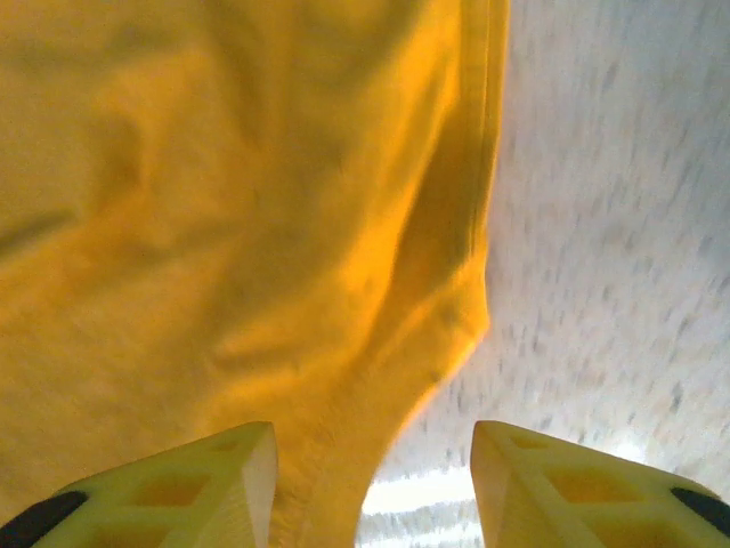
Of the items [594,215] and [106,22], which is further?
[106,22]

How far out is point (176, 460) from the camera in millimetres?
73

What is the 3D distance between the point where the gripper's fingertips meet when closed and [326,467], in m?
0.077

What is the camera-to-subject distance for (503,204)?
0.484 feet

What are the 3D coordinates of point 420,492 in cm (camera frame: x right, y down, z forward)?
(1.9, 7.6, 15.9)

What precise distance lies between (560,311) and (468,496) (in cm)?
7.2

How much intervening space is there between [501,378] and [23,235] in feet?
0.605

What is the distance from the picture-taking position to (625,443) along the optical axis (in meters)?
0.146

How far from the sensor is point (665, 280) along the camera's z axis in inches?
5.54

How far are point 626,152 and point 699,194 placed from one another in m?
0.026

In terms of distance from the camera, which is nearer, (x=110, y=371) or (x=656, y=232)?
(x=656, y=232)

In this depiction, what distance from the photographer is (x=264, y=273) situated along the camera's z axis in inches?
6.25

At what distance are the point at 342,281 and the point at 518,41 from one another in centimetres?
9.7

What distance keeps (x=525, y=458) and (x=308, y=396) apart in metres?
0.100

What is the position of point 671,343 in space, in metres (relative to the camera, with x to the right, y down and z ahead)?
(0.098, 0.021, 0.142)

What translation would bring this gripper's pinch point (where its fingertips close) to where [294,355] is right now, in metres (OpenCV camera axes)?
(-0.026, -0.008, 0.062)

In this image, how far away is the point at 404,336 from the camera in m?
0.153

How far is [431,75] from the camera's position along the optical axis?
144 mm

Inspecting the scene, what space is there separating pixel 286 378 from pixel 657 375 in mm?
123

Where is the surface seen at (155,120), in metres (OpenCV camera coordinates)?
(-0.077, -0.058, 0.162)

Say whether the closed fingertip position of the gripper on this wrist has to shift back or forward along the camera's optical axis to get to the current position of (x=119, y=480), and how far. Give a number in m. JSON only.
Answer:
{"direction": "back", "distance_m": 0.026}

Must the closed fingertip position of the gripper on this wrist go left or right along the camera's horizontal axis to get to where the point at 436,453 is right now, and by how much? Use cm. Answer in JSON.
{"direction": "right", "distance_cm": 2.3}

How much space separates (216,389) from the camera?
161mm

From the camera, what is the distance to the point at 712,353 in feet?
0.459

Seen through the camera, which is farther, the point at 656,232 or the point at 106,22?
the point at 106,22
